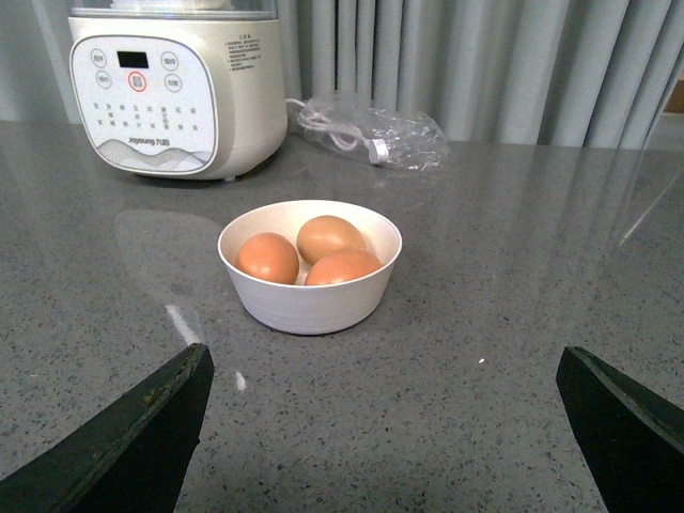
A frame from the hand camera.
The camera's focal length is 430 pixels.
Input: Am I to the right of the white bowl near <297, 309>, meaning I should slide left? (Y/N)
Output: Y.
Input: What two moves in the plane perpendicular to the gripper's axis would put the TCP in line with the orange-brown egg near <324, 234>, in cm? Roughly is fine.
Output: Left: 2 cm, down: 6 cm.
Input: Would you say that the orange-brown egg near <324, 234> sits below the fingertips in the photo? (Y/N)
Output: N.
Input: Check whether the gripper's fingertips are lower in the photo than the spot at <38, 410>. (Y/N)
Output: N.
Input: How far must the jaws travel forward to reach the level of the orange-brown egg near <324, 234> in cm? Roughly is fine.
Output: ~19 cm.
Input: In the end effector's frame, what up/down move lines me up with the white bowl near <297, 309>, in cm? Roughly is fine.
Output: Down: 8 cm.
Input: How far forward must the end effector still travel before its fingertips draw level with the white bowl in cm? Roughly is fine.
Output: ~12 cm.
